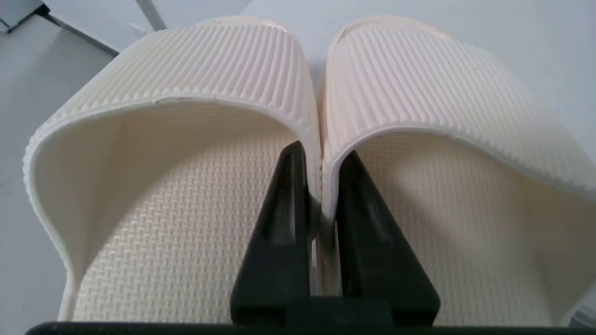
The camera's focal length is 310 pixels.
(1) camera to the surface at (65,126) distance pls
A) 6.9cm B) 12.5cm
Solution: B) 12.5cm
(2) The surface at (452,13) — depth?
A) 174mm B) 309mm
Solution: B) 309mm
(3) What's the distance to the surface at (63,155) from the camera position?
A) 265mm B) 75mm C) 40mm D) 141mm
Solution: D) 141mm
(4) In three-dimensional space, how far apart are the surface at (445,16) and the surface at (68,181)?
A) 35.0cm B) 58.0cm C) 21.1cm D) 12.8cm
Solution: A) 35.0cm
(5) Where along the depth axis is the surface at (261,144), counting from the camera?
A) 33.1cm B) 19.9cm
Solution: B) 19.9cm
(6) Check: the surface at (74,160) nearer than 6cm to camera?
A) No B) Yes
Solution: A) No
